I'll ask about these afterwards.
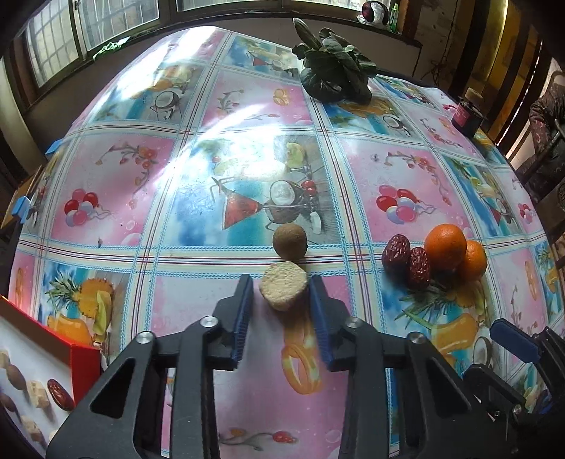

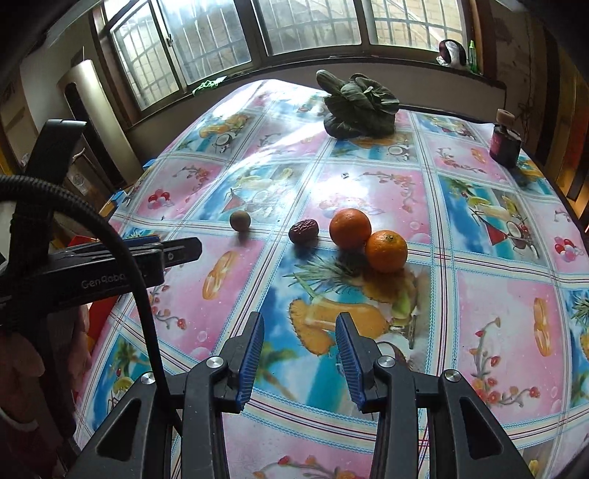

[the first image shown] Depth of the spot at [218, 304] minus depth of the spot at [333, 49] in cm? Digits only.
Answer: -12.9
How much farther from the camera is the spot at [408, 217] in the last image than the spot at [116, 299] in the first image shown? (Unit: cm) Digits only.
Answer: 8.1
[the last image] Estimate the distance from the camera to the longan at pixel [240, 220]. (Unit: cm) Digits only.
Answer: 22.2
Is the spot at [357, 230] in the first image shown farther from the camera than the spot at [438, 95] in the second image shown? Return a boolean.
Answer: False
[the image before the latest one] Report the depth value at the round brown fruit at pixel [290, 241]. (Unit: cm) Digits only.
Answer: 12.4
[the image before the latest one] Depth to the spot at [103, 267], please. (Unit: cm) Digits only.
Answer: 12.9
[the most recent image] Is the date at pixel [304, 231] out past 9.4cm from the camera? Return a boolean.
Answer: True
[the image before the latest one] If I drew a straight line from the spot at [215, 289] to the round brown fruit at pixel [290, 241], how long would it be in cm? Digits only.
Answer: 5.5
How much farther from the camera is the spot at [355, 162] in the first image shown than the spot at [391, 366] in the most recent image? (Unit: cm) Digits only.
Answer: 11.7
